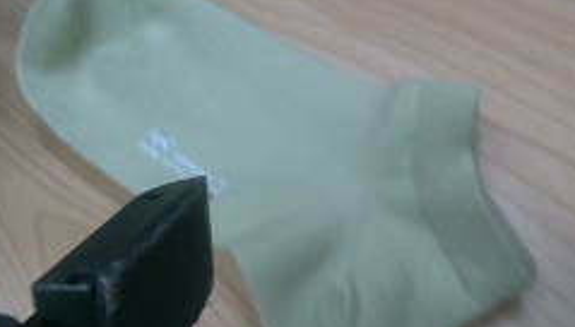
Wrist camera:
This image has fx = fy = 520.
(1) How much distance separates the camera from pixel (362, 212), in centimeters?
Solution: 16.6
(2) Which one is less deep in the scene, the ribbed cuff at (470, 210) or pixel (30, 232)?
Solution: ribbed cuff at (470, 210)
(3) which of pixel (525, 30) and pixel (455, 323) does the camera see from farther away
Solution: pixel (525, 30)
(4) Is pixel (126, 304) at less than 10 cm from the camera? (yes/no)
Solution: Yes
